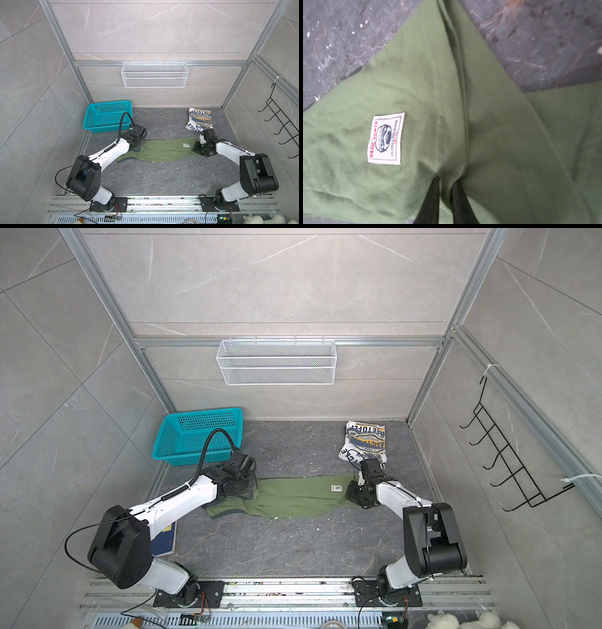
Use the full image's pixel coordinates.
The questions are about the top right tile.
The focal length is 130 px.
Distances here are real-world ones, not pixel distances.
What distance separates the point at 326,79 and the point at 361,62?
0.069m

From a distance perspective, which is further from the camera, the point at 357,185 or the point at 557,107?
the point at 357,185

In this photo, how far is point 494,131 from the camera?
0.301 feet

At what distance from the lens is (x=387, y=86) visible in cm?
11.0

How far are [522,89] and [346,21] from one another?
0.579 feet

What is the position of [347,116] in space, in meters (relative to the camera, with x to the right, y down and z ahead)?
(-0.118, 0.005, 0.136)

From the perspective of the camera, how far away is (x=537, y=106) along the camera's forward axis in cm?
8.4

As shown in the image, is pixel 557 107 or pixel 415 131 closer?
pixel 557 107

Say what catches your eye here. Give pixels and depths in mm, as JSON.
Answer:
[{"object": "white sewn label", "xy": [386, 138], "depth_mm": 113}]

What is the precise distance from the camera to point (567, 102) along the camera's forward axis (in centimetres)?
7.9

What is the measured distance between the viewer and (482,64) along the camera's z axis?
3.55 inches

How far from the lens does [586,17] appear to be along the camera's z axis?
0.072 meters

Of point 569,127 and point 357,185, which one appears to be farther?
point 357,185

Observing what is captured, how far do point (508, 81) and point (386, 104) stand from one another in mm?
104

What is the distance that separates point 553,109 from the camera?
0.081m

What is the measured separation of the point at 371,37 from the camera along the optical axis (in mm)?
118

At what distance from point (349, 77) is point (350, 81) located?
1.4 centimetres

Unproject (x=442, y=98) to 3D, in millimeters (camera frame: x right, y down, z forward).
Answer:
(-8, -9, 96)
